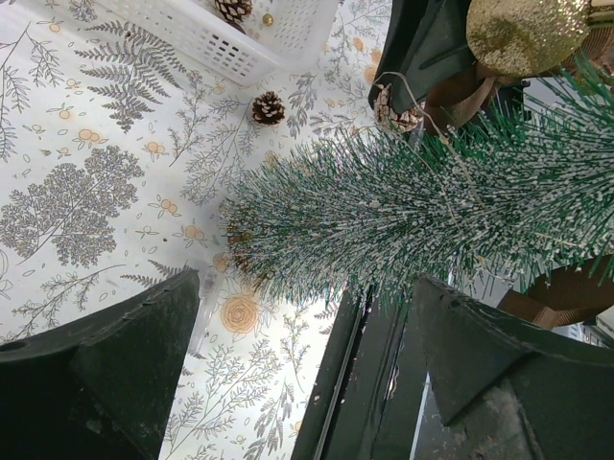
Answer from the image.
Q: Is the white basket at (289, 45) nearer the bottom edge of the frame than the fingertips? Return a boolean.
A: false
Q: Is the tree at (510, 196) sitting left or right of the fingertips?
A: right
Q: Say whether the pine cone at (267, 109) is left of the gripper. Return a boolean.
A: true
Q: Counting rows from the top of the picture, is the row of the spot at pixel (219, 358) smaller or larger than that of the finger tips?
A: larger
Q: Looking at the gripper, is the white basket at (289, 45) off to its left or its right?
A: left
